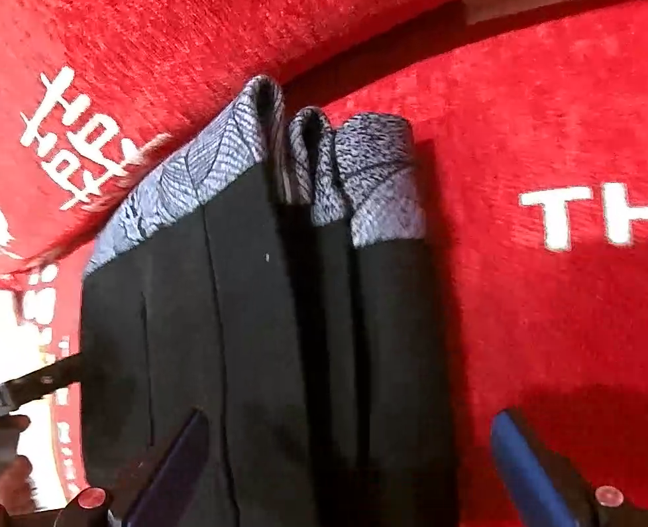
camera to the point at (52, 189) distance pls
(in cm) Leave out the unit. 33.0
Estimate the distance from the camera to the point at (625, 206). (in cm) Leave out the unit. 12.0
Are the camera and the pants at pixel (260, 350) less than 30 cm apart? yep
